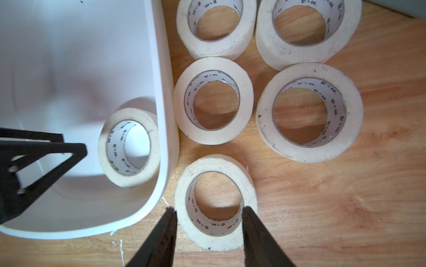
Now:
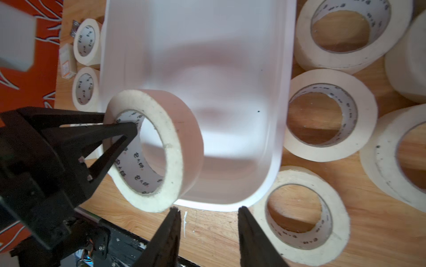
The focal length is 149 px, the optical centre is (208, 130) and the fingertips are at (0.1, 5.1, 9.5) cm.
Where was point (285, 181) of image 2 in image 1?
[197, 172]
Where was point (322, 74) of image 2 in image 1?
[206, 62]
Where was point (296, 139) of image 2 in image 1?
[199, 128]
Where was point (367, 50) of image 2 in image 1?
[233, 35]
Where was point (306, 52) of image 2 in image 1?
[189, 45]
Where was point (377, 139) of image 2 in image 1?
[257, 110]
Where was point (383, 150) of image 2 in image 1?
[264, 117]
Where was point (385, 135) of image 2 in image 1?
[262, 104]
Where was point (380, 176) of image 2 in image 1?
[268, 142]
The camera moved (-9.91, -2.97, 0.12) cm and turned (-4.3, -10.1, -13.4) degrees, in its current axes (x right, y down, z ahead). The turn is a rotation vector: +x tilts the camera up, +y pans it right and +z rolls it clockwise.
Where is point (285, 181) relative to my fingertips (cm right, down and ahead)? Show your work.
Same point in image 1: (197, 172)
Lens distortion: small
Corrected for the turn = (197, 172) rotated by (4.3, 10.1, 13.4) degrees = (215, 160)
Shift in x = 215 - 285 = -70 px
Pixels from centre = 215 - 208 = 7 px
Depth = (focal length * move right - pixels from centre * move ahead) / shift = (149 * (-9.91) - 7 * 0.12) / (-70) = (-1476.59 - 0.84) / (-70) = -1477.43 / (-70) = 21.1 cm
Right of the camera: about 10.9 cm
Down from the camera: about 6.7 cm
Offset = (right, down, depth) - fingertips = (10.9, 6.7, 21.1) - (0.1, 5.1, 9.5) = (10.8, 1.6, 11.6) cm
Between the fingers? no
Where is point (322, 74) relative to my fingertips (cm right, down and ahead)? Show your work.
Same point in image 1: (206, 62)
Lens distortion: small
Corrected for the turn = (206, 62) rotated by (4.3, 10.1, 13.4) degrees = (251, 51)
Shift in x = 251 - 322 = -71 px
Pixels from centre = 251 - 208 = 43 px
Depth = (focal length * move right - pixels from centre * move ahead) / shift = (149 * (-9.91) - 43 * 0.12) / (-71) = (-1476.59 - 5.16) / (-71) = -1481.75 / (-71) = 20.9 cm
Right of the camera: about 16.0 cm
Down from the camera: about -7.3 cm
Offset = (right, down, depth) - fingertips = (16.0, -7.3, 20.9) - (0.1, 5.1, 9.5) = (15.9, -12.4, 11.4) cm
Between the fingers? no
